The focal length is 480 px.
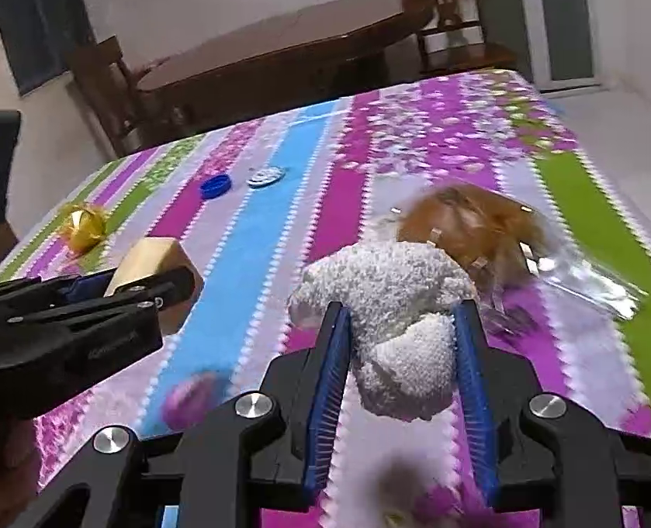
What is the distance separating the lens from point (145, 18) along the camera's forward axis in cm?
225.7

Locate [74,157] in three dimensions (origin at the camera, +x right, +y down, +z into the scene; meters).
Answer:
(-1.155, -0.430, 1.914)

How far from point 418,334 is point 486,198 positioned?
0.693ft

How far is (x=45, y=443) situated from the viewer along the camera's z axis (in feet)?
0.936

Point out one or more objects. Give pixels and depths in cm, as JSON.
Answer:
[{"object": "sponge", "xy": [147, 259], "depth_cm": 24.4}, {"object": "dark wood table", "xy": [286, 46], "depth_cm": 126.6}, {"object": "brown wrapper", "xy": [472, 228], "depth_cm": 28.2}, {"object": "white crumpled cloth", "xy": [395, 317], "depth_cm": 11.4}]

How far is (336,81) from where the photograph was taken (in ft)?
4.875

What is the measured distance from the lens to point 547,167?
383 mm

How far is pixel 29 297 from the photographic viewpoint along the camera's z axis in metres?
0.206

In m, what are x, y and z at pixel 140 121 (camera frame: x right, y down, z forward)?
(-0.947, -0.672, 2.188)

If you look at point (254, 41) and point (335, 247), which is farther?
point (254, 41)

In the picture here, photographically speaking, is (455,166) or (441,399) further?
(455,166)

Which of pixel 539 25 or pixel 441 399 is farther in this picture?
pixel 539 25

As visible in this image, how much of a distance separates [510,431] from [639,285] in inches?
9.07

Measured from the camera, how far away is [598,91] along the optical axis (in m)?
2.165

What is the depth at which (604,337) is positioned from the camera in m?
0.225

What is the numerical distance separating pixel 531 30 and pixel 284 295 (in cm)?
244.8

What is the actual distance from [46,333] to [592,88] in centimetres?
279.3

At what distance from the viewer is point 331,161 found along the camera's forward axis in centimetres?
52.7
